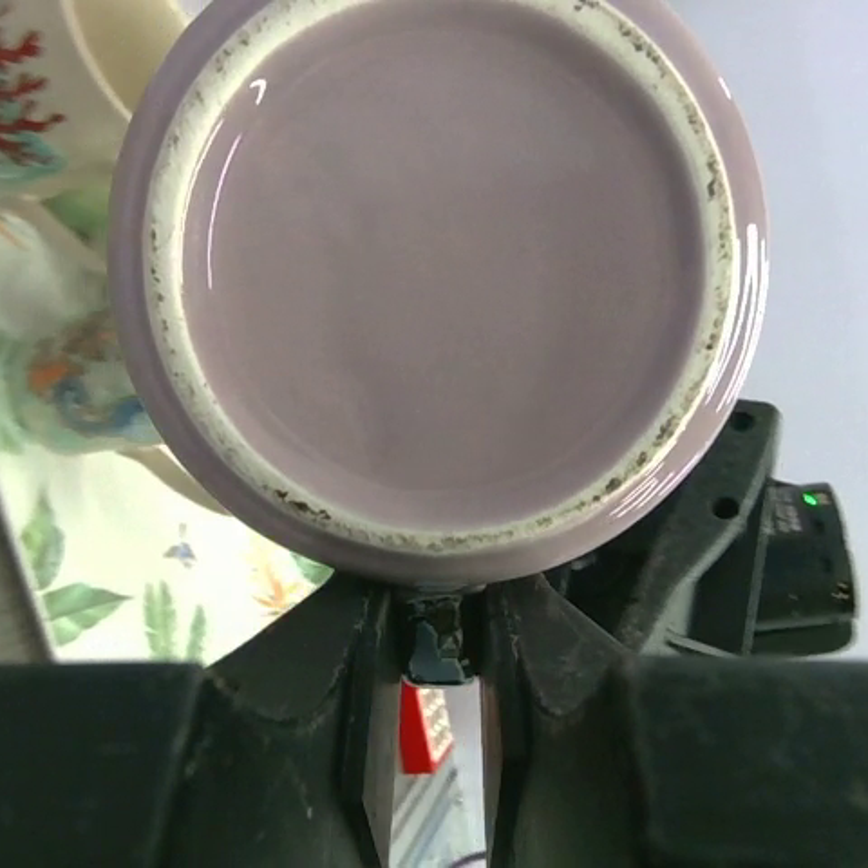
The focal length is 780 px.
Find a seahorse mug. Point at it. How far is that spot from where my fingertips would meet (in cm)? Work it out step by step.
Where the fingertips would meet: pixel (435, 532), depth ≈ 14.9 cm
Seahorse mug: pixel (440, 225), depth ≈ 9.2 cm
Forward = object depth - fingertip depth = 9.2 - 14.9 = -5.7 cm
Right of the fingertips ≈ 0.1 cm
Down from the fingertips ≈ -4.3 cm
Total distance = √(forward² + right² + down²) = √((-5.7)² + 0.1² + (-4.3)²) = 7.1 cm
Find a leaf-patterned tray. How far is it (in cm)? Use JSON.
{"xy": [158, 583], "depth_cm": 48.8}
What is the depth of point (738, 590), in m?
0.231
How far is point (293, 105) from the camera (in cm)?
8.9
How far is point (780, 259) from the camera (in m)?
0.718
